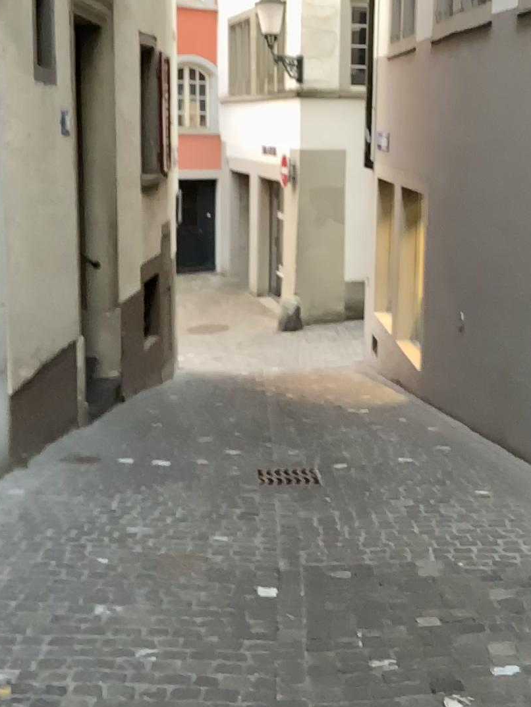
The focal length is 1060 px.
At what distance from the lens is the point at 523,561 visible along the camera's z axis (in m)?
4.48

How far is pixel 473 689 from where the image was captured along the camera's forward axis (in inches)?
126

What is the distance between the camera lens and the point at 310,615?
12.7 ft

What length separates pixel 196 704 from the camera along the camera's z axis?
123 inches
